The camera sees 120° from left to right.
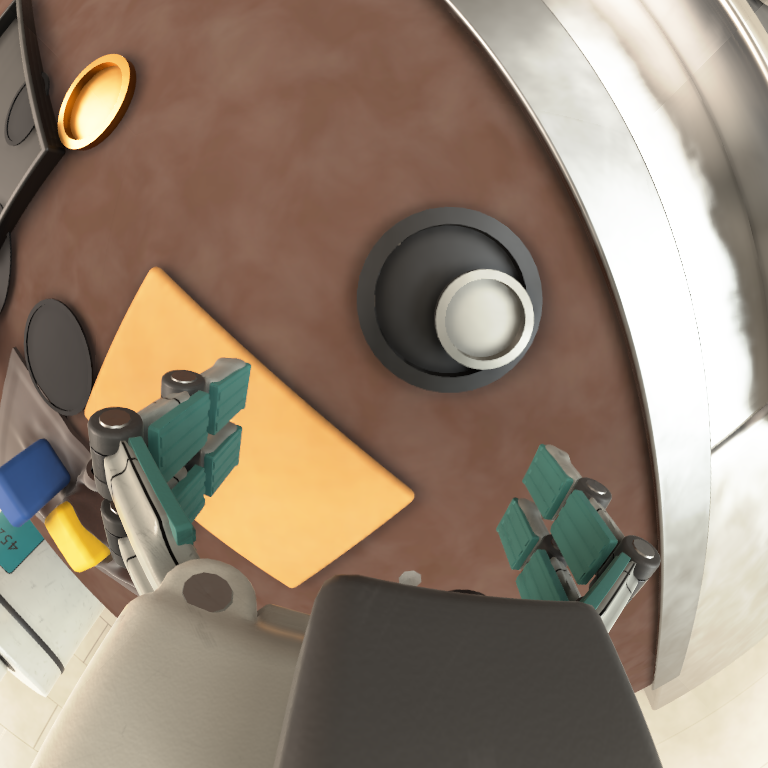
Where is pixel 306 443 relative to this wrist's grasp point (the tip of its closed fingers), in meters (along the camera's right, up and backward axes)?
(-0.047, -0.006, -0.066)

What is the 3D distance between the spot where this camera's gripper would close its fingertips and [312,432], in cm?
7.6

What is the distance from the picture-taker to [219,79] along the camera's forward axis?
0.497 feet

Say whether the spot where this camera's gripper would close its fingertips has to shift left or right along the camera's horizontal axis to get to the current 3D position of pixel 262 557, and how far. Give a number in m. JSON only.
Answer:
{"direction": "left", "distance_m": 0.093}

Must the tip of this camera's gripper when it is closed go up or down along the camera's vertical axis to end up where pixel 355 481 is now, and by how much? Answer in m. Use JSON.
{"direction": "down", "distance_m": 0.030}

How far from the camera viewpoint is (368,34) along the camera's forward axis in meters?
0.142

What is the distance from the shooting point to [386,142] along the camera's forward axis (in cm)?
16.6

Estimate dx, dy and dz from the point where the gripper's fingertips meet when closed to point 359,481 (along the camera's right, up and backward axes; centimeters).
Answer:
(-1.6, -3.0, -7.3)

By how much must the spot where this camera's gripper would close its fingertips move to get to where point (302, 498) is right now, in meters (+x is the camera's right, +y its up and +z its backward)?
(-0.053, -0.044, -0.079)

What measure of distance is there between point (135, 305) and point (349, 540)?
20.9 centimetres

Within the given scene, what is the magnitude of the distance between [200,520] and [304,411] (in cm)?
13.0

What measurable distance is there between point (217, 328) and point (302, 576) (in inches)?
7.54

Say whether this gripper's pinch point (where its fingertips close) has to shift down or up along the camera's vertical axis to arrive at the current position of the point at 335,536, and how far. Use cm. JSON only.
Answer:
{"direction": "down", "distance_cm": 7.5}

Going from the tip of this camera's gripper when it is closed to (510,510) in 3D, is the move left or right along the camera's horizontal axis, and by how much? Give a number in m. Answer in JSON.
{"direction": "right", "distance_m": 0.055}

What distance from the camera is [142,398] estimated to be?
0.685ft

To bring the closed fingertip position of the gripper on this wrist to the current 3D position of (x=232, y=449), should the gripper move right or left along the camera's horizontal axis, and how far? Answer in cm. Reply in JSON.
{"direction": "left", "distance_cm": 6.2}

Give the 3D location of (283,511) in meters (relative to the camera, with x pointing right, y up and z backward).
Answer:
(-0.067, -0.086, -0.231)

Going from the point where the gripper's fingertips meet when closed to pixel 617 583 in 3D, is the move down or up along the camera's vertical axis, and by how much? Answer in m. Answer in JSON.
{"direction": "down", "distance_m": 0.019}

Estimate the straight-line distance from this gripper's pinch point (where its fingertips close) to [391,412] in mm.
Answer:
70

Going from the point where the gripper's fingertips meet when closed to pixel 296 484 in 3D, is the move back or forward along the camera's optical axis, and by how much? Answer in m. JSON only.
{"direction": "forward", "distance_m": 0.076}
